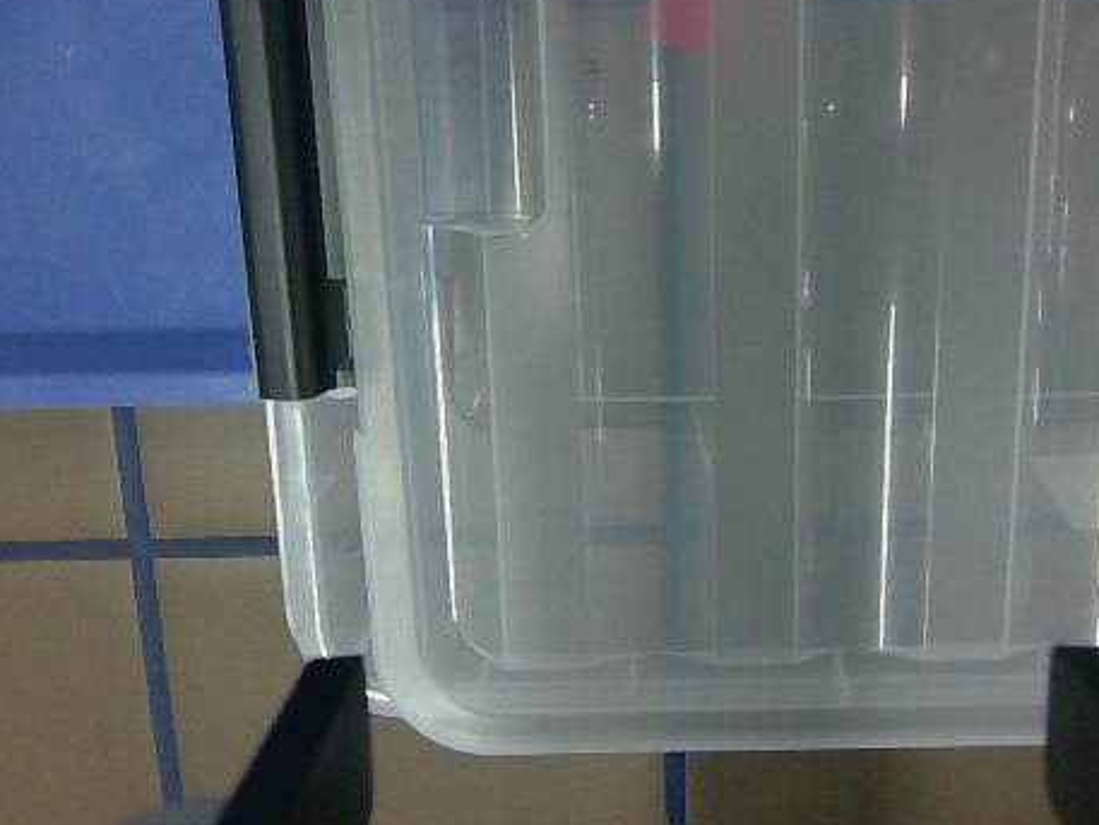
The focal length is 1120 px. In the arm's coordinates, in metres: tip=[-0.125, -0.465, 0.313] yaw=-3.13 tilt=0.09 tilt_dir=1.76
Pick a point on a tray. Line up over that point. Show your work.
Tray: at (30, 56)
Going straight down, the gripper lands at: (637, 267)
Gap right in the image ~ -0.240 m
Gap up in the image ~ 0.094 m
Image right, in the arm's axes = (cos(yaw), sin(yaw)) = (cos(-3.13), sin(-3.13)) = (-1.000, -0.012)
Image up, in the arm's axes = (-sin(yaw), cos(yaw)) = (0.012, -1.000)
Move = gap right * image right + gap up * image up = -0.240 * (-1.000, -0.012) + 0.094 * (0.012, -1.000) = (0.241, -0.091) m
Target = tip + move = (-0.125, -0.465) + (0.241, -0.091) = (0.116, -0.556) m
Length of the move = sqrt(0.241**2 + (-0.091)**2) = 0.258 m
Already lined up (within 0.02 m)? 0.258 >= 0.02, so no
